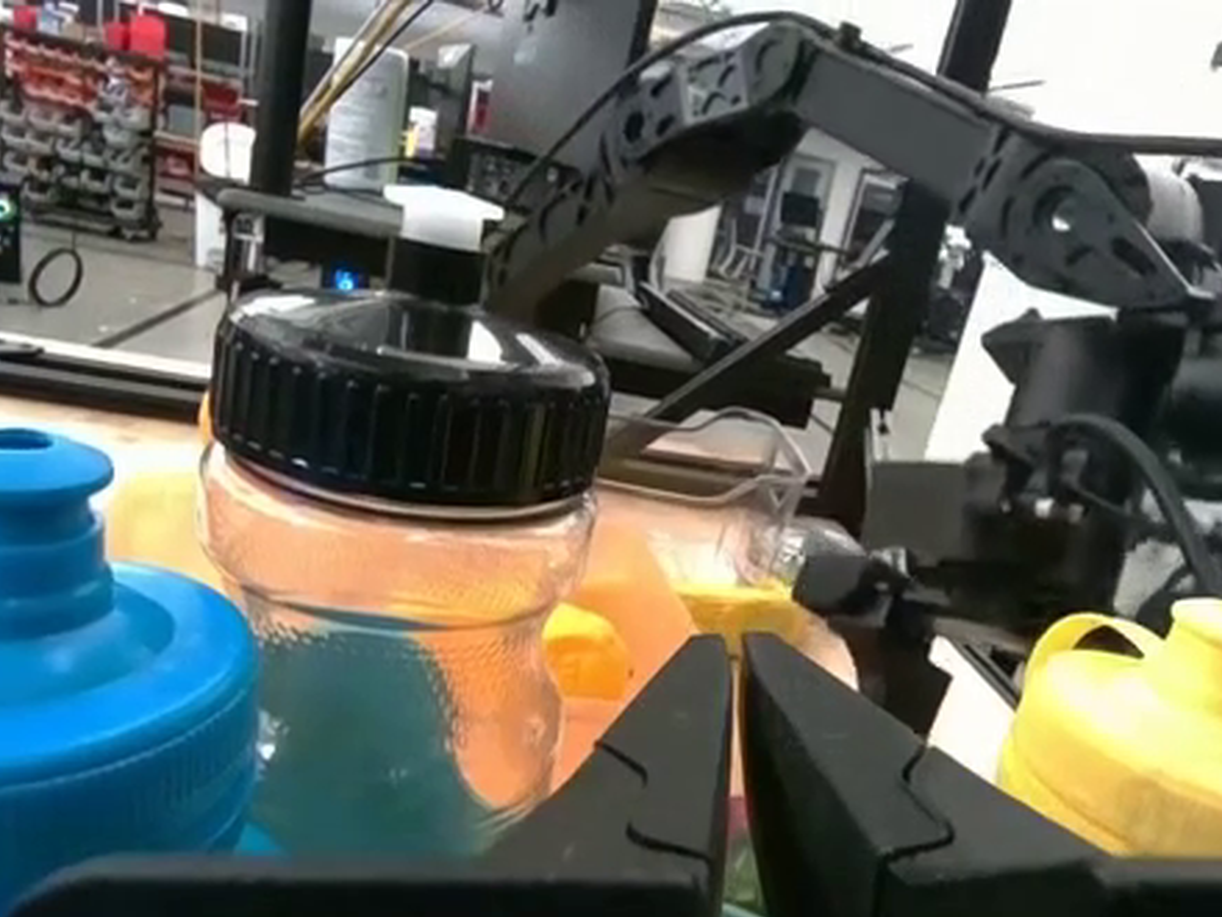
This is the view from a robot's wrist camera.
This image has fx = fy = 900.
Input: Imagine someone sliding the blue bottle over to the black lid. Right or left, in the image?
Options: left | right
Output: right
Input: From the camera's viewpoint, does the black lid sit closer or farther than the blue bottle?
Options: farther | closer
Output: farther
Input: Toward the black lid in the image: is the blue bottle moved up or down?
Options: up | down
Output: up
